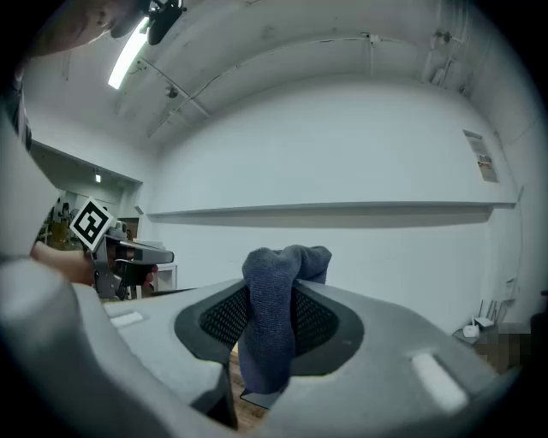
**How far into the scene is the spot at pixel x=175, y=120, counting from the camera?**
61.1in

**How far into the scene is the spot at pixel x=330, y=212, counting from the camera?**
37.5in

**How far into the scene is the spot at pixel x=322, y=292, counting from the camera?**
2.9in

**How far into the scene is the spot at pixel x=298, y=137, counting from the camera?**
39.4in

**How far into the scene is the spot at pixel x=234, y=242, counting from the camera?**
48.4in

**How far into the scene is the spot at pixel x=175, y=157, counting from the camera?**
69.9in

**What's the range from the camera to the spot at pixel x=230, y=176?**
46.8in

